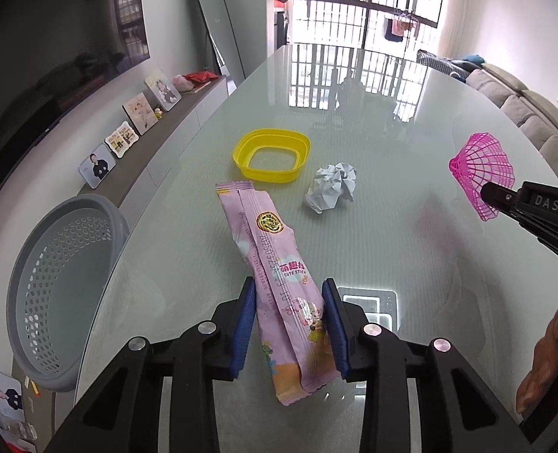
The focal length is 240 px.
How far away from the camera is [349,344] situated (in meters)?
0.068

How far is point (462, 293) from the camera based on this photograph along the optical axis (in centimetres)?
14.7

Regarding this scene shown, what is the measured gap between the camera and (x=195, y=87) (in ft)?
4.340

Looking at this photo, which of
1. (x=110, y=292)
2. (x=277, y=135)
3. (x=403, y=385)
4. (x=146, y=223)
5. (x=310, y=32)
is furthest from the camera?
(x=310, y=32)

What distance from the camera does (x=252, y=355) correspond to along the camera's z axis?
13.0 centimetres

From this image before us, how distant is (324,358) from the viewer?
0.088m

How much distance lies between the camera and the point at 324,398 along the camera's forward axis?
0.112m

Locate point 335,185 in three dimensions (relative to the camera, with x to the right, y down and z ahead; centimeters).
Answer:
(4.5, -3.3, 18.4)

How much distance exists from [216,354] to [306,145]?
0.693 feet

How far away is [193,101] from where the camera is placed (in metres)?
1.198

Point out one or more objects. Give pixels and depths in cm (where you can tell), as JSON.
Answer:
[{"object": "pink foil snack wrapper", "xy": [278, 286], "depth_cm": 10.7}, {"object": "crumpled white paper ball", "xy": [332, 190], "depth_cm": 18.3}, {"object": "yellow plastic ring-shaped container", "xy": [272, 156]}, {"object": "grey perforated plastic basket", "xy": [64, 274]}]

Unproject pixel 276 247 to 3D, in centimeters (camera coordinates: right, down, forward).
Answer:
(-0.1, 1.0, 12.0)

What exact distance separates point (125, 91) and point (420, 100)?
1283mm

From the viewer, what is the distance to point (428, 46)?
2354mm

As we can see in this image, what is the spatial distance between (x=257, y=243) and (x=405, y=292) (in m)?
0.116

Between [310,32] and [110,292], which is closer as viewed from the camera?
[110,292]

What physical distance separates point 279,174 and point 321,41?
3.984 m

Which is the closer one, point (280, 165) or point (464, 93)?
point (280, 165)
